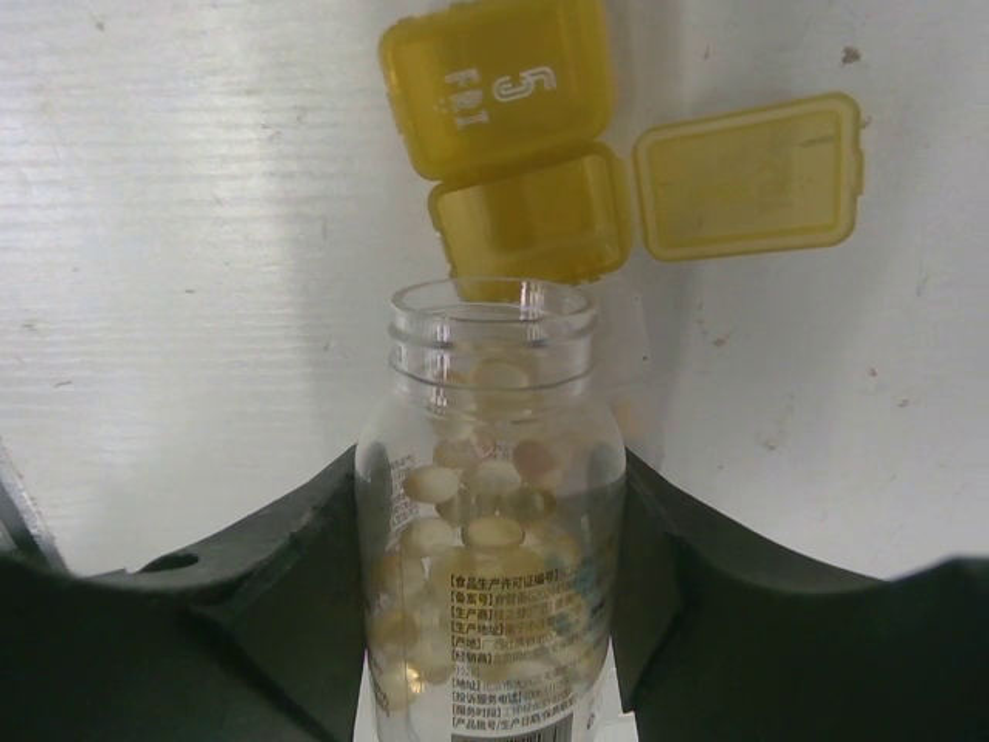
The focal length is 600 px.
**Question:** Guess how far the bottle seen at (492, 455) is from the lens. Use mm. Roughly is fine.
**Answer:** 95 mm

